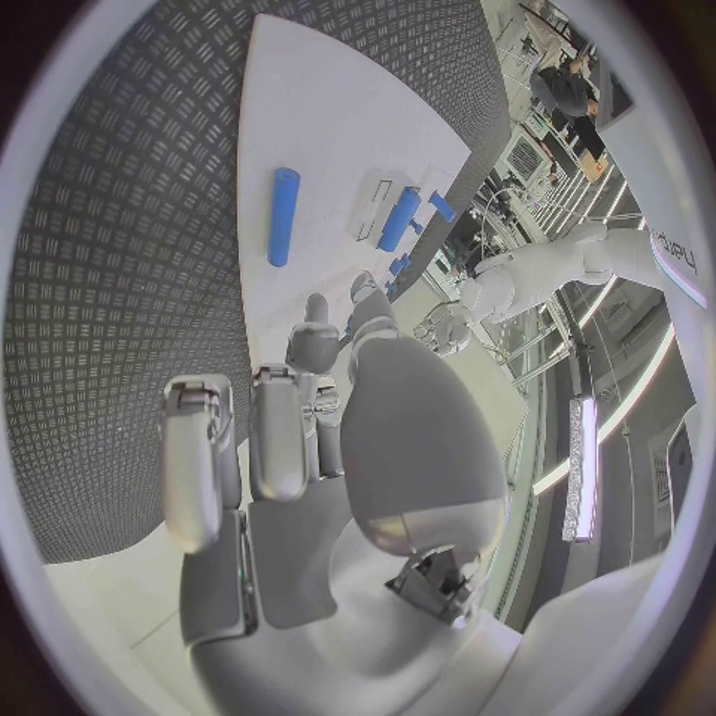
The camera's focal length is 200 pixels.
[request] Point to a cylinder.
[reply] (282,217)
